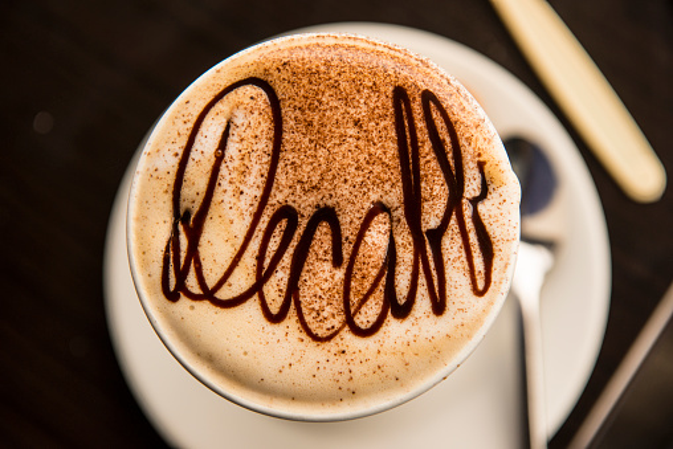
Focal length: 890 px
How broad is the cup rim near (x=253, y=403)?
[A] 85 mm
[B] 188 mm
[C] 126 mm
A
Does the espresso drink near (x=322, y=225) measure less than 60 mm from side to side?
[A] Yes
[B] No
B
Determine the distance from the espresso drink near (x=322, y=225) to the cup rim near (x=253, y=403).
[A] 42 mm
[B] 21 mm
A
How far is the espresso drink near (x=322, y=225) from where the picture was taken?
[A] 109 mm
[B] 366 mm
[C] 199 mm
C
